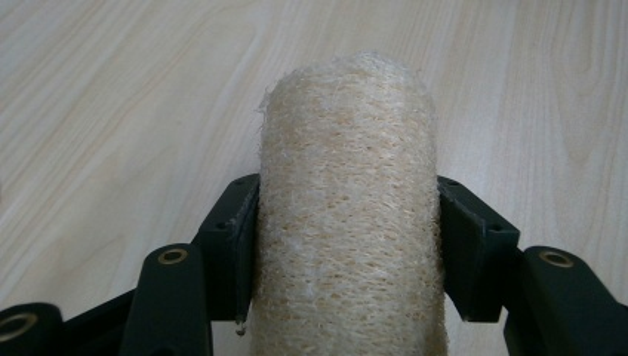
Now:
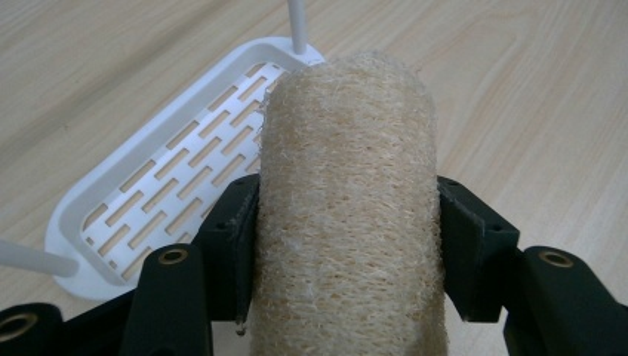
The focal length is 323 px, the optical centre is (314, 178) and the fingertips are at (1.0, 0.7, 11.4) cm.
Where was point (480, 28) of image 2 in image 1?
[216, 28]
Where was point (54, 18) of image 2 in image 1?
out of view
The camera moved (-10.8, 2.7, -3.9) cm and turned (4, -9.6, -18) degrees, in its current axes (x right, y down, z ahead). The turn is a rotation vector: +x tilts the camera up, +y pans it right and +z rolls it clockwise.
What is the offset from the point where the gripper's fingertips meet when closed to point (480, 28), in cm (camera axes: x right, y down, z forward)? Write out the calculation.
In image 1: (216, 28)
Lens distortion: small
With the camera's turn undone = (216, 28) rotated by (-4, 9.6, 18) degrees = (318, 44)
Shift in x = 318 - 480 = -162 px
Pixels from centre = 318 - 314 = 4 px
Depth = (focal length * move right - pixels from centre * move ahead) / shift = (323 * (-10.8) - 4 * (-3.9)) / (-162) = (-3488.4 - (-15.6)) / (-162) = -3472.8 / (-162) = 21.4 cm
Right of the camera ≈ 11.2 cm
Down from the camera ≈ -10.0 cm
Offset = (right, down, depth) - fingertips = (11.2, -10.0, 21.4) - (1.0, 0.7, 11.4) = (10.2, -10.7, 10.0) cm
Between the fingers? no
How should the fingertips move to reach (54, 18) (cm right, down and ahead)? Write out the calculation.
In image 1: out of view, so can't triangulate
Estimated depth ≈ 22.2 cm
Right of the camera ≈ -18.1 cm
Down from the camera ≈ -11.1 cm
Offset = (right, down, depth) - fingertips = (-18.1, -11.1, 22.2) - (1.0, 0.7, 11.4) = (-19.1, -11.8, 10.8) cm
Between the fingers? no
